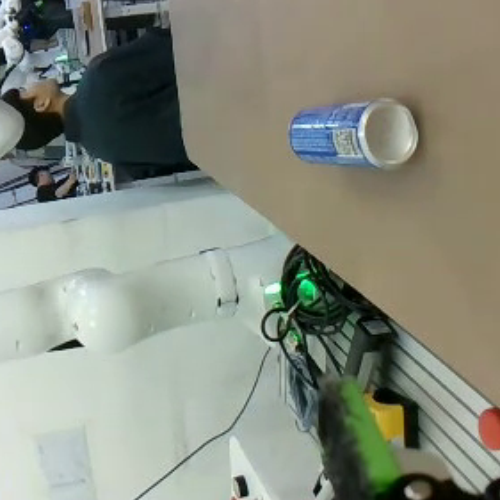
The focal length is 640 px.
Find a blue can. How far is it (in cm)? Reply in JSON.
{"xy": [353, 130], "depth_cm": 45.5}
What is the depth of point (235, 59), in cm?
80.5
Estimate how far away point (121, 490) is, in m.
2.328
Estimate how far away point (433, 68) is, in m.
0.418
